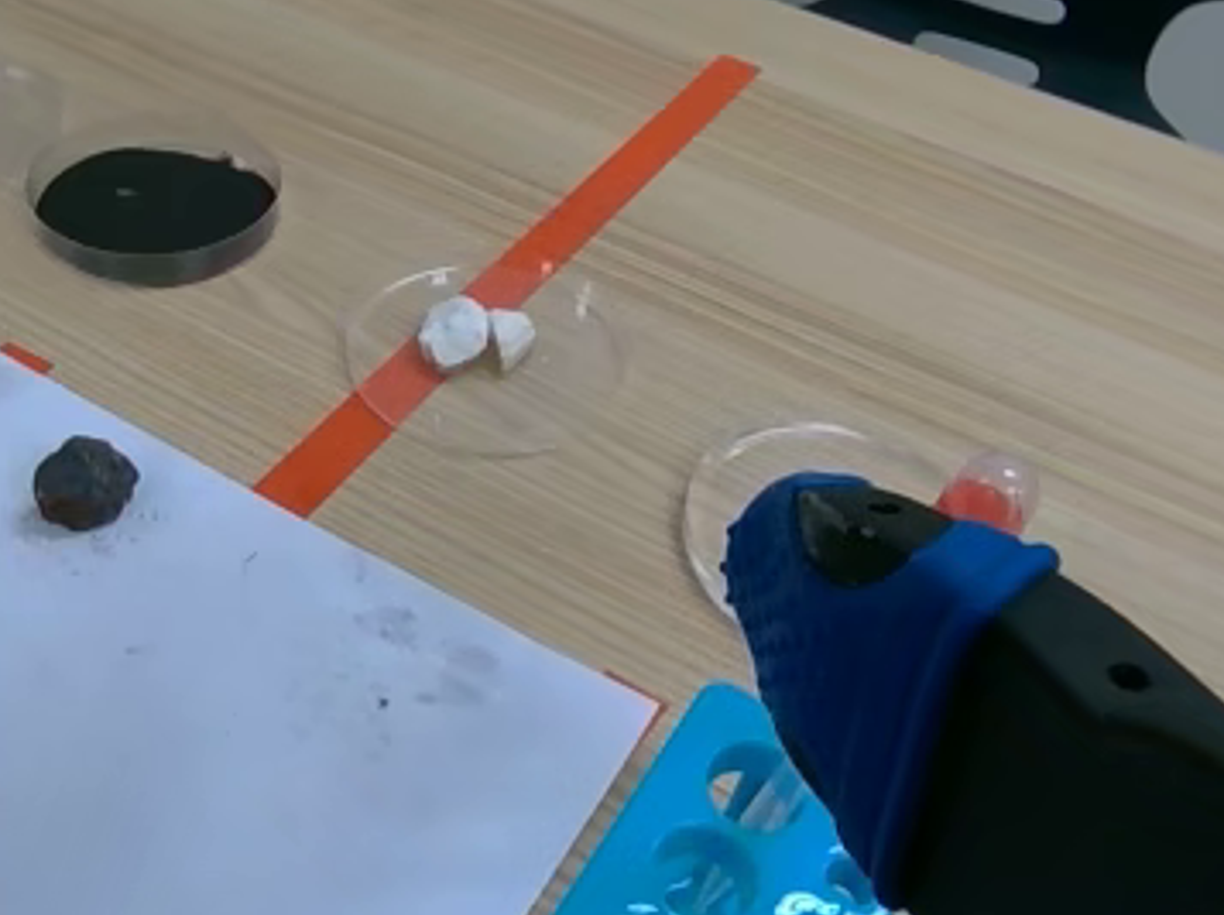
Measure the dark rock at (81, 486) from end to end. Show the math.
Actual size ≈ 2.6 cm
Endpoints: (58, 522), (109, 445)
Size in the image = sqrt((109 - 58)^2 + (522 - 445)^2) = 92 px
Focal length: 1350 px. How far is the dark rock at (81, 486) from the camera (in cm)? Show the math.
Distance = focal length * actual size / size in the image = 1350 * 2.6 / 92 = 38.2 cm
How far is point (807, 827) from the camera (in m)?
0.297
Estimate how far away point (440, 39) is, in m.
0.575
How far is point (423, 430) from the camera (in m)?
0.413
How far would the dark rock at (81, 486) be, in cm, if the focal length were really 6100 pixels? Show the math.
Distance = focal length * actual size / size in the image = 6100 * 2.6 / 92 = 172.4 cm
